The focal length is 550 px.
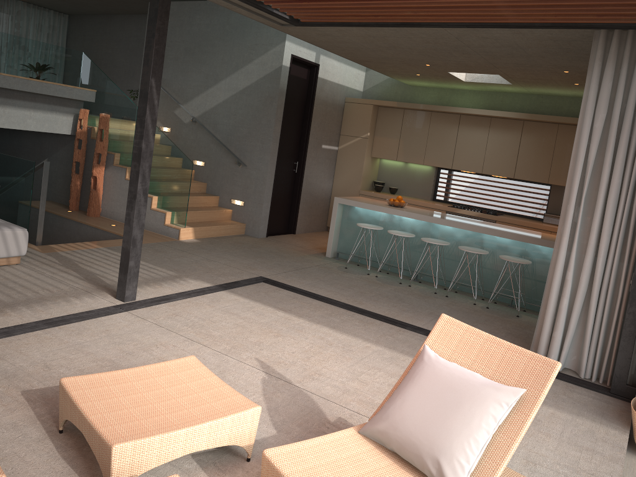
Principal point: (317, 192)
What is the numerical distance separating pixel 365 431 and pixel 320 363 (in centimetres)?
156

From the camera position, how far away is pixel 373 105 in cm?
1003

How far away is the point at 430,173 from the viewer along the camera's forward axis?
10.1 meters

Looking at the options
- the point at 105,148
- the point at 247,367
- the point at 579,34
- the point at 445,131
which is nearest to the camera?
the point at 247,367

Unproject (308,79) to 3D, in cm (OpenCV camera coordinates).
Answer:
(-17, -194, 946)

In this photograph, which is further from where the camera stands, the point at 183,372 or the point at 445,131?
the point at 445,131

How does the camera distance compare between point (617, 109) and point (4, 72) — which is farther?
point (4, 72)

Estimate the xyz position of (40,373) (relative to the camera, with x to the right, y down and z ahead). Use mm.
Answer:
(-1727, 1125, 3410)

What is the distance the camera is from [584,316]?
4750 millimetres

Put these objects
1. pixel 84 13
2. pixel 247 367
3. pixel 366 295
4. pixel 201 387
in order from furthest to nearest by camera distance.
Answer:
pixel 84 13 > pixel 366 295 > pixel 247 367 > pixel 201 387

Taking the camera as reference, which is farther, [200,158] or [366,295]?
[200,158]

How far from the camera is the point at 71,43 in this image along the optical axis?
1597 cm

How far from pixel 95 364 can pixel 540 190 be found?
25.2ft

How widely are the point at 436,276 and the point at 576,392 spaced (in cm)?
262

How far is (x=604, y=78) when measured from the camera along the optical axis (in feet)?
15.1

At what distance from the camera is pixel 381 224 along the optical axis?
7832mm

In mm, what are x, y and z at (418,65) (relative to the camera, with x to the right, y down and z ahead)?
(1451, -1824, 7890)

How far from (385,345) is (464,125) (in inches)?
216

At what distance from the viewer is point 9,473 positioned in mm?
2461

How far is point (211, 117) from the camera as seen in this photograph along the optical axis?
9388 mm

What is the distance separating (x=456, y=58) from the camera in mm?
6968

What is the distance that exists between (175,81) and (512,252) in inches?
253

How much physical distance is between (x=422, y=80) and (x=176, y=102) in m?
4.37
